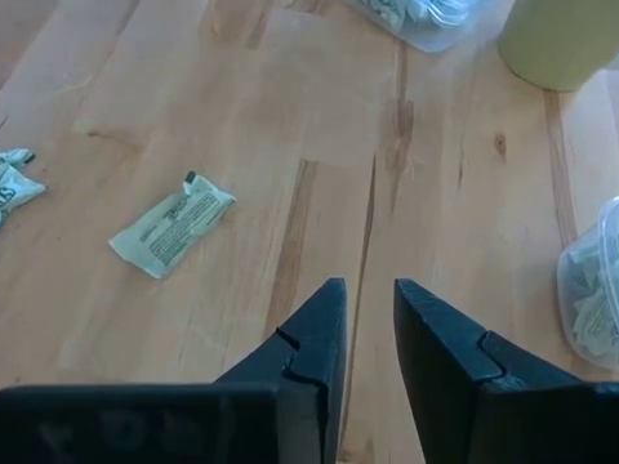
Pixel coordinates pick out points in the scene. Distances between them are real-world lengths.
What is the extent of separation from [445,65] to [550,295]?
0.578 feet

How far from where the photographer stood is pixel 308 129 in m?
0.260

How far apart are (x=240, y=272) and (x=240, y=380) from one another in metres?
0.158

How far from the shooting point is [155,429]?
37mm

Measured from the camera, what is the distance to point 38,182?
0.749 ft

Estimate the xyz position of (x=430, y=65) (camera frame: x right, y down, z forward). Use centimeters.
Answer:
(8.7, -12.0, 29.5)

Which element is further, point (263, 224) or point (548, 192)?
point (548, 192)

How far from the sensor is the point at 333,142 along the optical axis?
0.258 metres

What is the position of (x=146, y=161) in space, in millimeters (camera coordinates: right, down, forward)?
(-90, -39, 240)

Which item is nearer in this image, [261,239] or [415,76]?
[261,239]

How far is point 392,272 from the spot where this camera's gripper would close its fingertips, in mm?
119

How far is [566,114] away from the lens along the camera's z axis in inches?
11.37

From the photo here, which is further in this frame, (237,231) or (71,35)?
(71,35)

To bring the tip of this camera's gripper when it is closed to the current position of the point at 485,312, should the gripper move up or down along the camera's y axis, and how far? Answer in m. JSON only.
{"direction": "down", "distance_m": 0.025}

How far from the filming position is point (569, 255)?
0.224 m

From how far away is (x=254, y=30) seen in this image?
0.961 ft

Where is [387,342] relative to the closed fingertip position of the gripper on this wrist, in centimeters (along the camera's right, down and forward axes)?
(2.1, 3.7, 9.9)

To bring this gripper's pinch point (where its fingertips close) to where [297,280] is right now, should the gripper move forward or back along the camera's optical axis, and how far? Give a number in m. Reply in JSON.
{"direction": "forward", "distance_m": 0.109}

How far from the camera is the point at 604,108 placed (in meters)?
0.294

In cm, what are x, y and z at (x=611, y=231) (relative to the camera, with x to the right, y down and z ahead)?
(14.3, 0.0, 18.8)

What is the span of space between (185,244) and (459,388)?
0.174 metres

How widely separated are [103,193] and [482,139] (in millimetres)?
231

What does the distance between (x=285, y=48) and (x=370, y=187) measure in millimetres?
120

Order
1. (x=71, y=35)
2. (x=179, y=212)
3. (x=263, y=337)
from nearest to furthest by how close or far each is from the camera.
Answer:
(x=263, y=337) < (x=179, y=212) < (x=71, y=35)

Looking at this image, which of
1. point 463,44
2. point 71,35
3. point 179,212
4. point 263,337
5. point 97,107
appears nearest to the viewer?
point 263,337

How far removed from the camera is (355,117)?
0.879 feet
